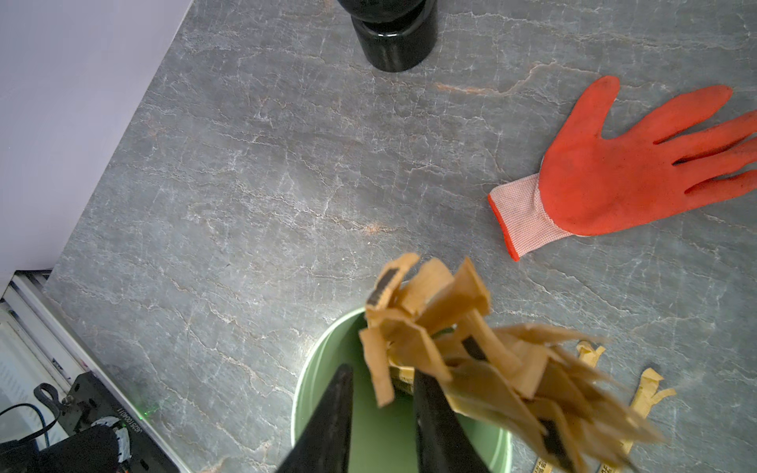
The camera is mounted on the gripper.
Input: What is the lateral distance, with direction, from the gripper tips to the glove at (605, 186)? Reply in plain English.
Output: About 8.0 inches right, I think.
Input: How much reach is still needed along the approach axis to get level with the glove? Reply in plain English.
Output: 6.8 inches.
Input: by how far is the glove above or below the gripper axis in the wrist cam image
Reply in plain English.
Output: 0.5 inches up relative to the gripper axis.
